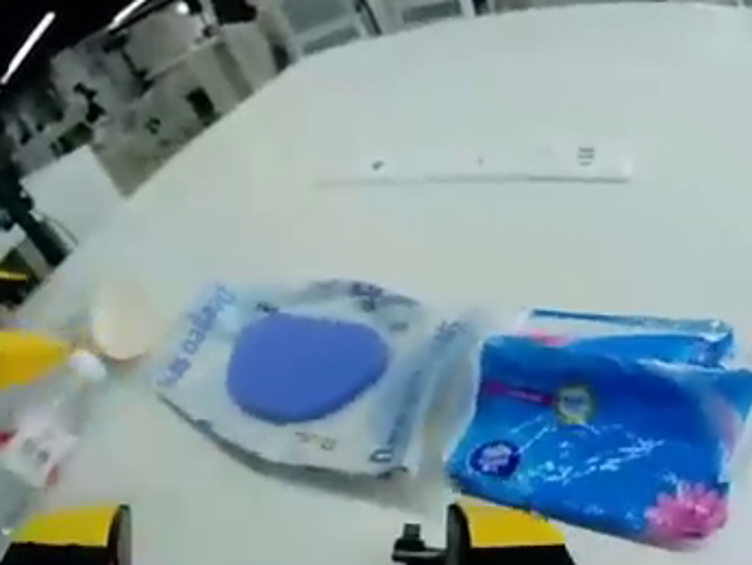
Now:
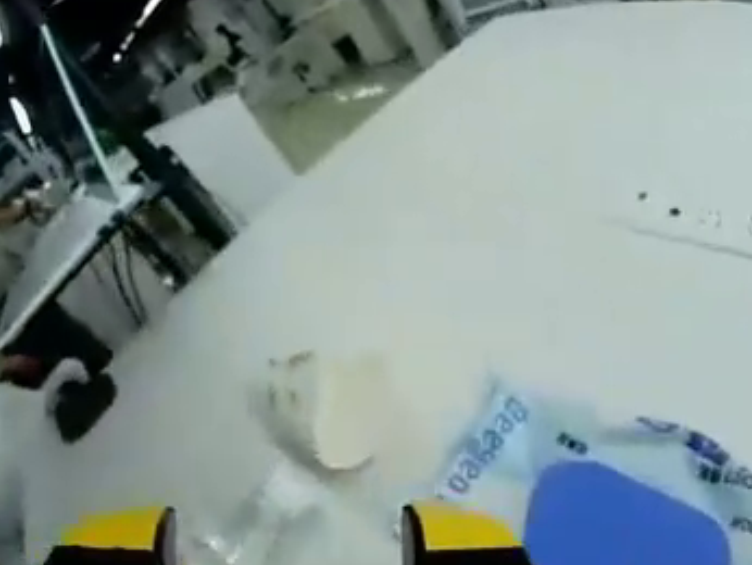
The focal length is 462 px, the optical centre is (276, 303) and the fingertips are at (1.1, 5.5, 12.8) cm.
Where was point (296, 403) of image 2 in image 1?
[86, 316]
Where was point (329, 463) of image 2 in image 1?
[114, 356]
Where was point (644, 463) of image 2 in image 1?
[319, 309]
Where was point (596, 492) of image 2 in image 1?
[280, 330]
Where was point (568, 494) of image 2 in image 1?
[262, 338]
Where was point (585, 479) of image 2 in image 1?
[275, 326]
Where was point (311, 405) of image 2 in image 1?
[91, 311]
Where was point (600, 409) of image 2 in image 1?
[292, 289]
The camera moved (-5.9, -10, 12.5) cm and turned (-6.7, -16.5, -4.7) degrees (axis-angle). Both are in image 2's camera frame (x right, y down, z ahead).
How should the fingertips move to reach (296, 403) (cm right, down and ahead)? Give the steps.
Same point in image 1: (86, 316)
Lens distortion: small
Without the rotation = (86, 316) rotated by (6.7, 16.5, 4.7) degrees = (230, 253)
Parallax in y = 253 - 403 = -150 px
Pixels from centre = 253 - 303 = -50 px
Depth = (focal length × move down - pixels from centre × move ahead) / parallax = (462 × (-10) - (-50) × 12.5) / (-150) = (-4620 - (-625)) / (-150) = -3995 / (-150) = 26.6 cm
Right of the camera = (x - centre x) × depth / focal length = (296 - 276) × 26.6 / 462 = 1.2 cm
Down from the camera = (y - centre y) × depth / focal length = (403 - 303) × 26.6 / 462 = 5.8 cm
Offset = (right, down, depth) - fingertips = (1.2, 5.8, 26.6) - (1.1, 5.5, 12.8) = (0.1, 0.3, 13.8) cm
If I closed now, would that point be between the fingertips? no
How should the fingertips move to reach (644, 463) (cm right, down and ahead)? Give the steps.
Same point in image 1: (319, 309)
Lens distortion: too large to triangulate
Depth by eye ≈ 15.3 cm
Right of the camera ≈ 17.1 cm
Down from the camera ≈ 7.5 cm
Offset = (right, down, depth) - fingertips = (17.1, 7.5, 15.3) - (1.1, 5.5, 12.8) = (16.0, 2.0, 2.5) cm
If I closed now, would that point be between the fingertips? no
